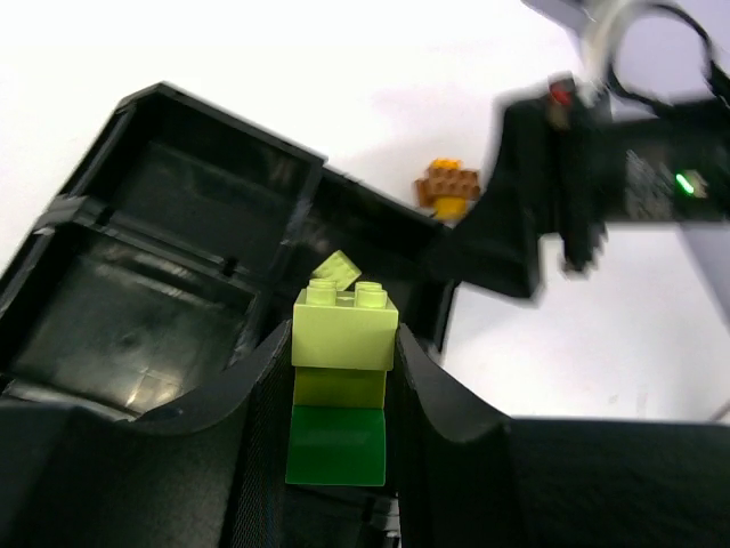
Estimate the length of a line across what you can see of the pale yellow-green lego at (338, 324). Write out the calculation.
Physical size ~ 3.1 cm
Edges: (294, 322), (396, 327)
Size in pixels = sqrt((396 - 294)**2 + (327 - 322)**2) = 102 px
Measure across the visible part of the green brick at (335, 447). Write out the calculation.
Physical size ~ 2.3 cm
Edges: (335, 484), (337, 408)
Size in pixels = sqrt((337 - 335)**2 + (484 - 408)**2) = 76 px
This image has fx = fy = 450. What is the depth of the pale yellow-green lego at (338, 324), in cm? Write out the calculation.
Depth = focal length * physical size / size in pixels = 450 * 3.1 / 102 = 13.7 cm
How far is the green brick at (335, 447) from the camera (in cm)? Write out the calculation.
Depth = focal length * physical size / size in pixels = 450 * 2.3 / 76 = 13.6 cm
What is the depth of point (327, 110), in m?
0.491
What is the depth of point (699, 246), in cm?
66.4
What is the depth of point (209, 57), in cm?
45.5
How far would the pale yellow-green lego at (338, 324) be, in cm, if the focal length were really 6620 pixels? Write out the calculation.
Depth = focal length * physical size / size in pixels = 6620 * 3.1 / 102 = 201.2 cm
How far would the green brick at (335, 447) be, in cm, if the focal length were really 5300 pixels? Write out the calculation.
Depth = focal length * physical size / size in pixels = 5300 * 2.3 / 76 = 160.4 cm
